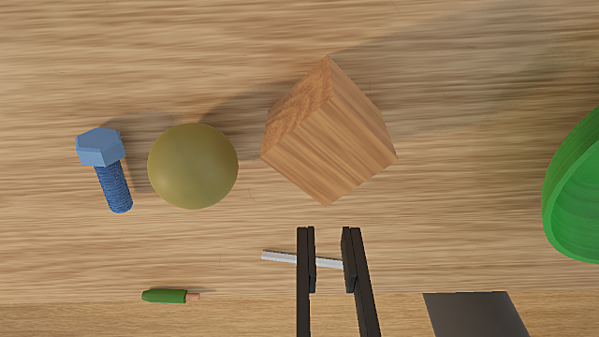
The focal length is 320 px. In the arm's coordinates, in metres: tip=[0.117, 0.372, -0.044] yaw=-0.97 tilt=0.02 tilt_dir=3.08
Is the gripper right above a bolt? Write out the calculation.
Bolt: at (109, 168)
Going straight down, the gripper lands at: (324, 188)
Error right in the picture: about -0.104 m
Error up in the picture: about -0.011 m (measured in the arm's xy plane; from this camera angle, the point appears above the landing spot)
Picture right, in the arm's axes = (cos(yaw), sin(yaw)) = (cos(-0.97), sin(-0.97)) = (0.565, -0.825)
Picture up, in the arm's axes = (-sin(yaw), cos(yaw)) = (0.825, 0.565)
Move = error right * picture right + error up * picture up = -0.104 * (0.565, -0.825) + (-0.011) * (0.825, 0.565) = (-0.068, 0.080) m
New position = tip + move = (0.117, 0.372) + (-0.068, 0.080) = (0.049, 0.452) m
Length of the move = sqrt((-0.068)^2 + 0.080^2) = 0.105 m
Lined up (within 0.02 m)? 0.105 >= 0.02, so no
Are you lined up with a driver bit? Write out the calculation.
Driver bit: at (292, 258)
Going straight down, the gripper lands at: (324, 188)
Error right in the picture: about -0.013 m
Error up in the picture: about -0.097 m
Picture right, in the arm's axes = (cos(yaw), sin(yaw)) = (cos(-0.97), sin(-0.97)) = (0.565, -0.825)
Picture up, in the arm's axes = (-sin(yaw), cos(yaw)) = (0.825, 0.565)
Move = error right * picture right + error up * picture up = -0.013 * (0.565, -0.825) + (-0.097) * (0.825, 0.565) = (-0.087, -0.044) m
New position = tip + move = (0.117, 0.372) + (-0.087, -0.044) = (0.030, 0.328) m
Length of the move = sqrt((-0.087)^2 + (-0.044)^2) = 0.097 m
Lined up (within 0.02 m)? 0.097 >= 0.02, so no
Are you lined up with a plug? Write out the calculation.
Plug: at (168, 296)
Going straight down, the gripper lands at: (324, 188)
Error right in the picture: about -0.108 m
Error up in the picture: about -0.144 m
Picture right, in the arm's axes = (cos(yaw), sin(yaw)) = (cos(-0.97), sin(-0.97)) = (0.565, -0.825)
Picture up, in the arm's axes = (-sin(yaw), cos(yaw)) = (0.825, 0.565)
Move = error right * picture right + error up * picture up = -0.108 * (0.565, -0.825) + (-0.144) * (0.825, 0.565) = (-0.180, 0.008) m
New position = tip + move = (0.117, 0.372) + (-0.180, 0.008) = (-0.063, 0.380) m
Length of the move = sqrt((-0.180)^2 + 0.008^2) = 0.180 m
Lined up (within 0.02 m)? 0.180 >= 0.02, so no
